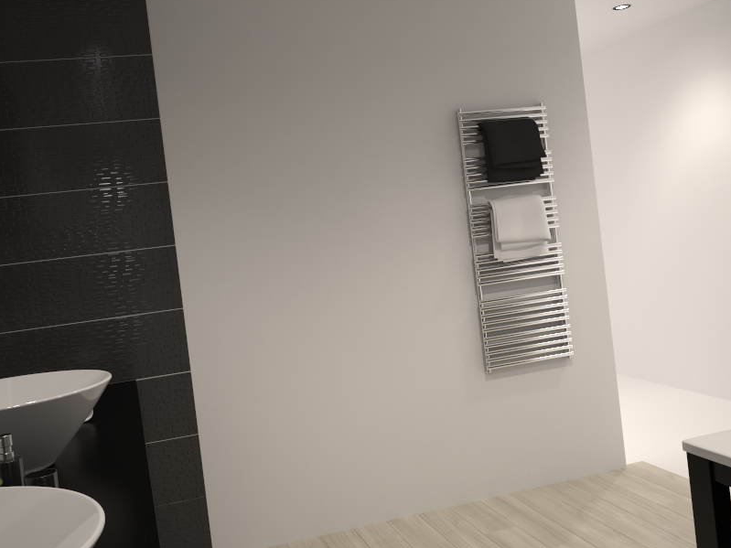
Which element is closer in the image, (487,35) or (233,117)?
(233,117)

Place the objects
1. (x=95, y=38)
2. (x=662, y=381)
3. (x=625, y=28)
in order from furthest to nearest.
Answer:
(x=662, y=381) → (x=625, y=28) → (x=95, y=38)

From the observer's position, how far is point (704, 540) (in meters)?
2.34

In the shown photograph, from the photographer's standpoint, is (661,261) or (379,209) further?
(661,261)

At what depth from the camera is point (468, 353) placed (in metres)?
3.97

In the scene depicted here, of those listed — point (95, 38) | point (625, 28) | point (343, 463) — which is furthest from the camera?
point (625, 28)

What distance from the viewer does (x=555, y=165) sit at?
4091mm

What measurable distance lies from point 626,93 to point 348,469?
143 inches

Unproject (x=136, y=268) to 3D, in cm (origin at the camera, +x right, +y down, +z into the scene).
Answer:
(-99, -2, 350)

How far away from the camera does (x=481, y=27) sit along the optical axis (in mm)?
3956

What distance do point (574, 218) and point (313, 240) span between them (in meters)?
1.36

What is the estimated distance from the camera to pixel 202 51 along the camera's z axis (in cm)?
356

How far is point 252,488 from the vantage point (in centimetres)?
367

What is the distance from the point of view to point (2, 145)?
3.33m

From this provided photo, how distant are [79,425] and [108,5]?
6.70 feet

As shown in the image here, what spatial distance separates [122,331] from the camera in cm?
349

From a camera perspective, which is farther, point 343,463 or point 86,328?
point 343,463

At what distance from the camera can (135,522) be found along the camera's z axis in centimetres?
165

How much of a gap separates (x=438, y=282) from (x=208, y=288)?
110cm

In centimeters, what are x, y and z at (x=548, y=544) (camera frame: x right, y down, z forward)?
(75, 111, 340)

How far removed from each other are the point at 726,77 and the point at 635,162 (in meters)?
1.07

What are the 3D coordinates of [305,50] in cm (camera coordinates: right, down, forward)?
(-28, -103, 370)

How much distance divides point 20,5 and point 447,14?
1936 mm
